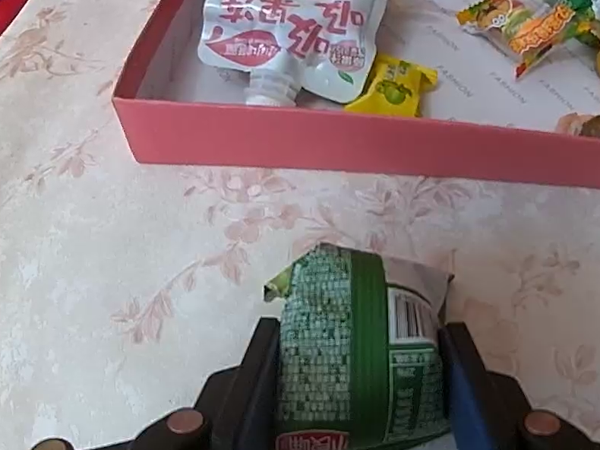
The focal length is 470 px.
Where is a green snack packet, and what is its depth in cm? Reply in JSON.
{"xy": [358, 385], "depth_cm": 9.3}
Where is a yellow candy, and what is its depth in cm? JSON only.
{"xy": [392, 93], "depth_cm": 16.6}
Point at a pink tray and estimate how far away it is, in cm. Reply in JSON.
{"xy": [168, 131], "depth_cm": 14.8}
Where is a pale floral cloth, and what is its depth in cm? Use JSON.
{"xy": [45, 283], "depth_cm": 13.2}
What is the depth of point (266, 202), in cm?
15.8
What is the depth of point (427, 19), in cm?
23.1
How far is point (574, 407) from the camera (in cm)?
12.4
